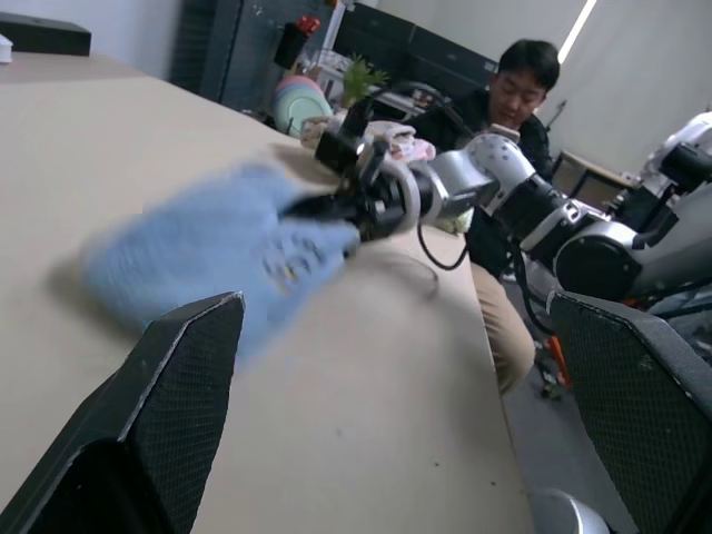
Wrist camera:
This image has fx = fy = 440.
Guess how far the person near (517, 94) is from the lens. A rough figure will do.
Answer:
1239 mm
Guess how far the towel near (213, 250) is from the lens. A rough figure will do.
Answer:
278 mm
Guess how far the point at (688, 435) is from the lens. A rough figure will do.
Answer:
61 mm
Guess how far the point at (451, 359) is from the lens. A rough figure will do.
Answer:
361 mm
